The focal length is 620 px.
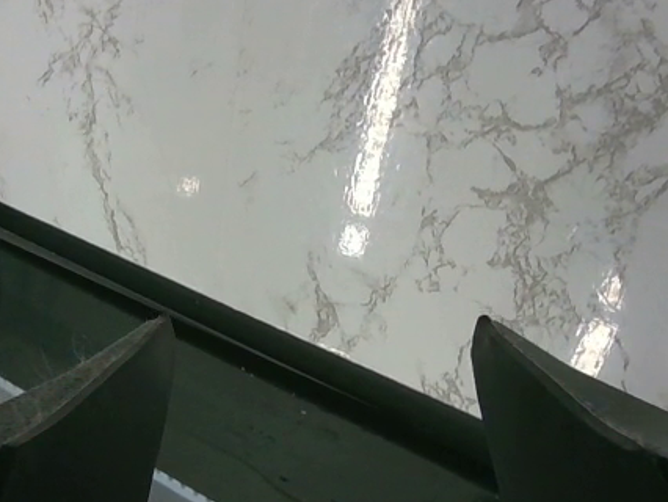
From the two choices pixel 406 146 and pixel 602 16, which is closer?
pixel 602 16

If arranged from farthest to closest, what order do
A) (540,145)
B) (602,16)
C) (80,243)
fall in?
(80,243)
(540,145)
(602,16)

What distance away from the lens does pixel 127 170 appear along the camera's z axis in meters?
0.358

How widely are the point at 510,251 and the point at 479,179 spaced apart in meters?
0.035

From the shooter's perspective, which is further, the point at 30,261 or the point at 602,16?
the point at 30,261

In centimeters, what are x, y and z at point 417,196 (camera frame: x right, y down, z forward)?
(3.9, -2.5, 28.5)

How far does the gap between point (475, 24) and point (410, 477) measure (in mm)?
236

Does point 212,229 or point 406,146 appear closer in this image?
point 406,146

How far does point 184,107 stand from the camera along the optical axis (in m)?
0.325

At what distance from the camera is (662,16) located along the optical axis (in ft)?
0.723

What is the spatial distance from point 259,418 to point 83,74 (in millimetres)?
227

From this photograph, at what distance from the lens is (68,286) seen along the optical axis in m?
0.413

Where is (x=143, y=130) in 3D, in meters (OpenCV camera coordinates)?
(-0.107, -0.067, 0.343)

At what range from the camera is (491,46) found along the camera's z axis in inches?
9.81

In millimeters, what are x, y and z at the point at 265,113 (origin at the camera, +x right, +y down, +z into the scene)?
(-34, -68, 305)

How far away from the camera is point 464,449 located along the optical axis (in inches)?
12.74

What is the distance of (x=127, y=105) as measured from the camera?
0.342 meters

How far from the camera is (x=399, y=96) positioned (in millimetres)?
273

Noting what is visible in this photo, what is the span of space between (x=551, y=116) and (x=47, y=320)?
14.22 inches

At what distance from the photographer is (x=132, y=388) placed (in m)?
0.117

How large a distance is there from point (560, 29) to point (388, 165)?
0.092m

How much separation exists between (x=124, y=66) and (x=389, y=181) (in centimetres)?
16.3

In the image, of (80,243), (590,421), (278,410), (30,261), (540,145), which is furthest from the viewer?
(30,261)
